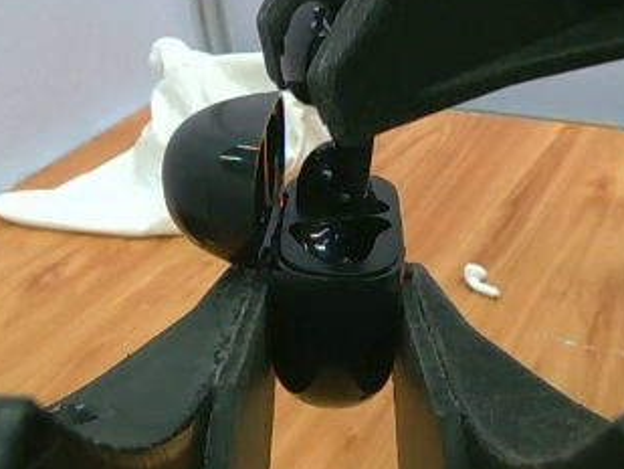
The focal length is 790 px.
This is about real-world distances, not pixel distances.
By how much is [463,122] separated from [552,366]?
0.34m

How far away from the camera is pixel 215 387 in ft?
0.28

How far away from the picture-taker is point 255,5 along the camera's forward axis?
943mm

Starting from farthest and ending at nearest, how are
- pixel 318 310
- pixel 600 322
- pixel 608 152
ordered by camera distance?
pixel 608 152, pixel 600 322, pixel 318 310

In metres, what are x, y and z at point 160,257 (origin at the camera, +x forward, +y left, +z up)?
(0.612, 0.116, -0.017)

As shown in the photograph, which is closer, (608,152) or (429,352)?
(429,352)

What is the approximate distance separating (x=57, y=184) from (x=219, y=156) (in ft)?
2.20

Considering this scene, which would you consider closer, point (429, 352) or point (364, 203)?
point (429, 352)

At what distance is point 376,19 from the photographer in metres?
0.10

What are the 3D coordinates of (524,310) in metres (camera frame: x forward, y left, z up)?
(0.502, -0.135, -0.048)

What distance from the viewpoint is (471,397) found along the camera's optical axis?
0.269 feet

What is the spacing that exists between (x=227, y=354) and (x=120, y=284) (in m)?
0.51

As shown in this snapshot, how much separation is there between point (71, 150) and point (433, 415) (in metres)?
0.82

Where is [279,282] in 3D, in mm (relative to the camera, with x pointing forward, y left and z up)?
(118, 5, -7)

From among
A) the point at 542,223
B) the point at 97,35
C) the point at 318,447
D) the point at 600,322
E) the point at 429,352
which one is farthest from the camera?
the point at 97,35

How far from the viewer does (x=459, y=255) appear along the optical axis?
562 mm

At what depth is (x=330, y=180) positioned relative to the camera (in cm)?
12.4

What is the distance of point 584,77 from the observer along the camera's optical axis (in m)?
0.78

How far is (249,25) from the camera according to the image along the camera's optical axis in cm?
96.3

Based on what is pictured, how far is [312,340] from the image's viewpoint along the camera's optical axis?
120 millimetres

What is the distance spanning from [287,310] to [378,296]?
0.01 metres

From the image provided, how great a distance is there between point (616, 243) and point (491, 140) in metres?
0.19

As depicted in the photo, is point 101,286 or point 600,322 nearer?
point 600,322
